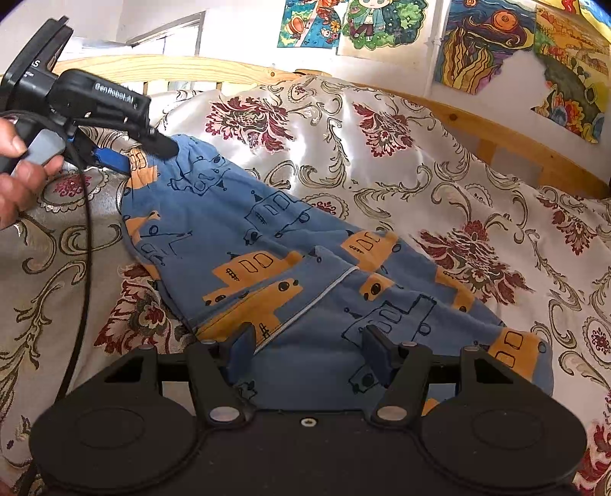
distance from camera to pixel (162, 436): 4.4 centimetres
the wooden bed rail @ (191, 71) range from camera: 44.2 centimetres
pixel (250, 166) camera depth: 35.5 centimetres
